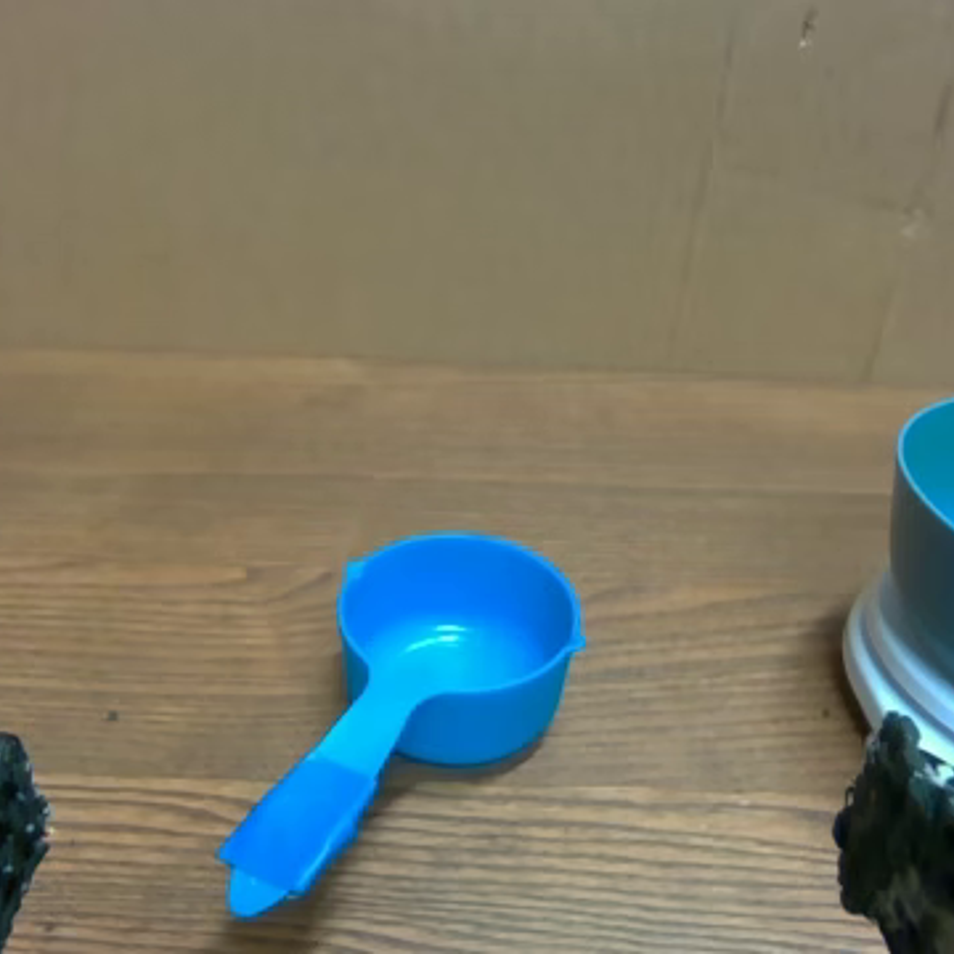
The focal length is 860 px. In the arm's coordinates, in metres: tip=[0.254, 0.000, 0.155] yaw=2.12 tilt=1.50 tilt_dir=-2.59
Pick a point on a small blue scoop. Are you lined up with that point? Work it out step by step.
Small blue scoop: at (462, 618)
Where the gripper would land if lowered vertically: below the picture
Error right in the picture ≈ 0.010 m
Error up in the picture ≈ 0.211 m
Picture right, in the arm's axes = (cos(yaw), sin(yaw)) = (cos(2.12), sin(2.12)) = (-0.522, 0.853)
Picture up, in the arm's axes = (-sin(yaw), cos(yaw)) = (-0.853, -0.522)
Move = error right × picture right + error up × picture up = 0.010 × (-0.522, 0.853) + 0.211 × (-0.853, -0.522) = (-0.185, -0.102) m
Target = tip + move = (0.254, 0.000) + (-0.185, -0.102) = (0.069, -0.102) m
Length of the move = √((-0.185)² + (-0.102)²) = 0.211 m
Lined up (within 0.02 m)? 0.211 ≥ 0.02, so no
